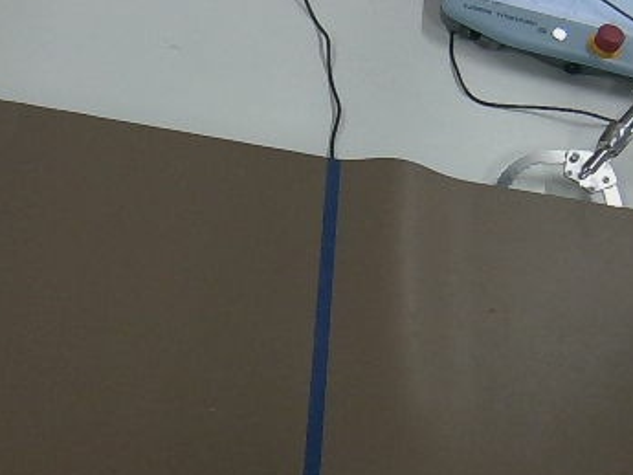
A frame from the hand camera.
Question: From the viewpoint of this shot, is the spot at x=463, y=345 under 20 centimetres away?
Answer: no

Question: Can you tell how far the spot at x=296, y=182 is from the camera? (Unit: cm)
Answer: 63.1 centimetres

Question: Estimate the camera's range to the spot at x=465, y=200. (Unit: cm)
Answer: 64.5 centimetres

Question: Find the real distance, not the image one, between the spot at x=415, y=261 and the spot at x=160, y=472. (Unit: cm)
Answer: 23.3 centimetres

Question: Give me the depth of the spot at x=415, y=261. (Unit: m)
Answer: 0.607 metres

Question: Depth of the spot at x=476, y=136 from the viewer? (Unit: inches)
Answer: 32.9 inches

